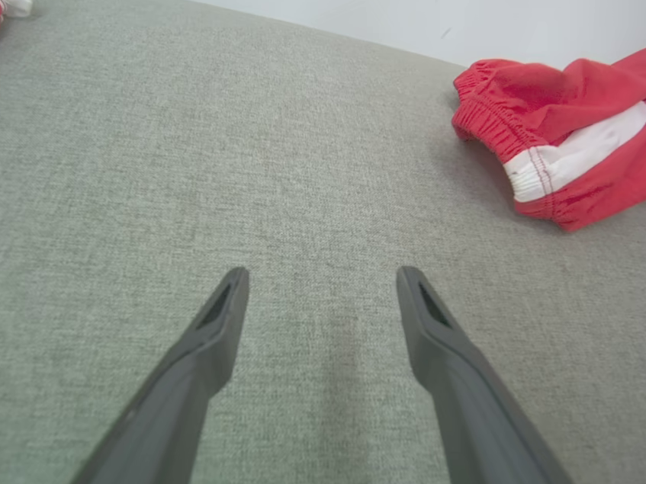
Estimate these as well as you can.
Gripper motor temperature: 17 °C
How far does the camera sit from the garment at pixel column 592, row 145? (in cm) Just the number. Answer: 18.4
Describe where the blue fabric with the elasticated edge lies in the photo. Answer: The fabric with the elasticated edge is red and white rather than blue, and it lies at the upper right.
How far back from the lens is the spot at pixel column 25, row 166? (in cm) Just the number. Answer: 13.9
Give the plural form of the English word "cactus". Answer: The plural of "cactus" is "cacti", though "cactuses" is also accepted.
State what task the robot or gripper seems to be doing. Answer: It seems to be handling clothing on a flat surface, perhaps to pick it up or fold it.
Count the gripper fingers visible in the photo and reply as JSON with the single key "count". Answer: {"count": 2}
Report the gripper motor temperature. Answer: 17 °C
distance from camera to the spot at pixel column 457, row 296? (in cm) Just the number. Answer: 15.6
